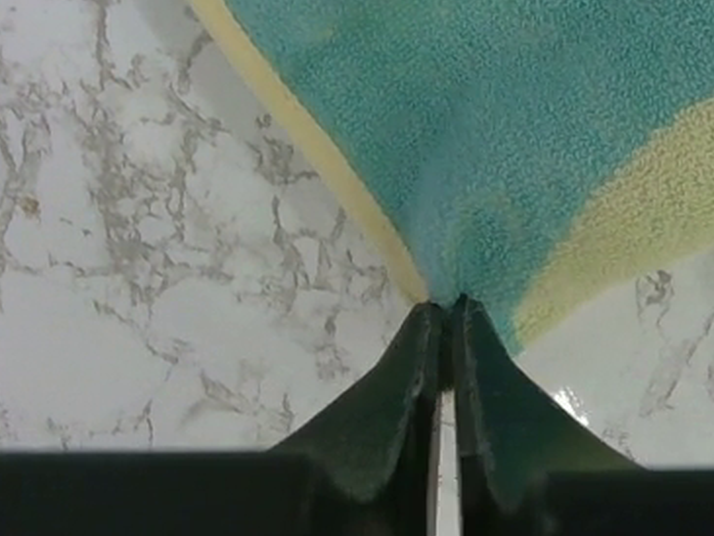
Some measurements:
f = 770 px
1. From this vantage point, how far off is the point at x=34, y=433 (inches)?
8.8
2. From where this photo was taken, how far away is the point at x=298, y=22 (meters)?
0.155
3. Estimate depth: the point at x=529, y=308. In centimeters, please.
14.6
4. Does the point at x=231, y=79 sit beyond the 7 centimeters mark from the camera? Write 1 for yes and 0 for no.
1
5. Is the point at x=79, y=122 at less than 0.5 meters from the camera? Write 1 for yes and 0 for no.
1
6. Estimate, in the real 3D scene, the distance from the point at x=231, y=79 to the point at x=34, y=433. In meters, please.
0.114
